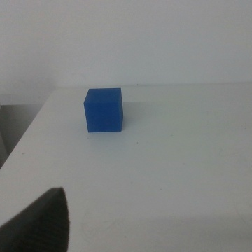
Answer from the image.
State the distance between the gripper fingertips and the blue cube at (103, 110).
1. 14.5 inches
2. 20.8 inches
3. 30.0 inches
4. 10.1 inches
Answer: 1
